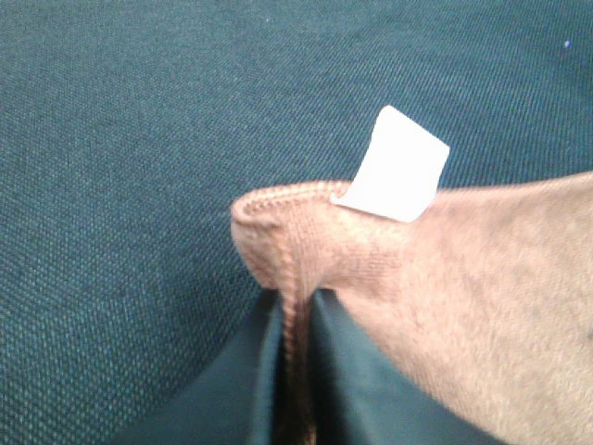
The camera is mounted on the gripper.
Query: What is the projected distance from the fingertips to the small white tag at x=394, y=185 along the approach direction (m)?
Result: 0.066 meters
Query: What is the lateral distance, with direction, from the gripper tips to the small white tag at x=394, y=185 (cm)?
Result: right 4.0 centimeters
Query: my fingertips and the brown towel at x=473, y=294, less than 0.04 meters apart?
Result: no
